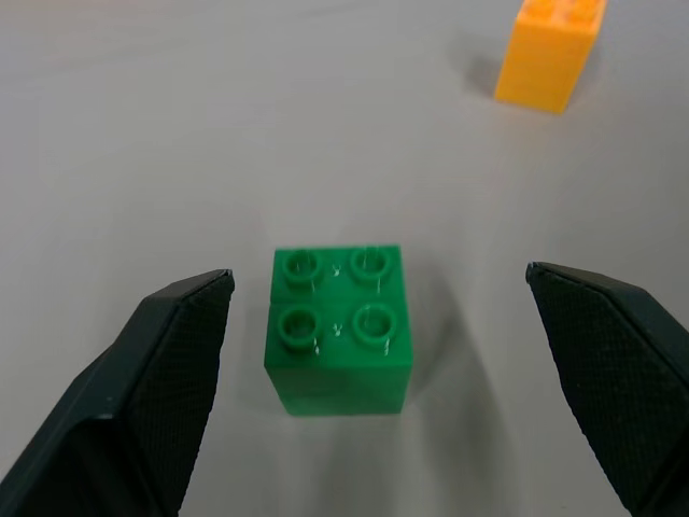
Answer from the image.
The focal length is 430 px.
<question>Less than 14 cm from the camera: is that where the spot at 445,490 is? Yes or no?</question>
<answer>Yes.</answer>
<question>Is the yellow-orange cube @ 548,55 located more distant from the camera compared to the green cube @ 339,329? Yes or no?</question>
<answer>Yes.</answer>
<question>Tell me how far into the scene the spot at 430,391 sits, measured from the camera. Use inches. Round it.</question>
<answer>Approx. 5 in.</answer>
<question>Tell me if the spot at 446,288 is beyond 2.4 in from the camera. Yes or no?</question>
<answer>Yes.</answer>
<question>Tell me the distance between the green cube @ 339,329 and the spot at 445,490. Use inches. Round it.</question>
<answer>Approx. 2 in.</answer>
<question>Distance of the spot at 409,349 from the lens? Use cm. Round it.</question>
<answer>Approx. 10 cm.</answer>
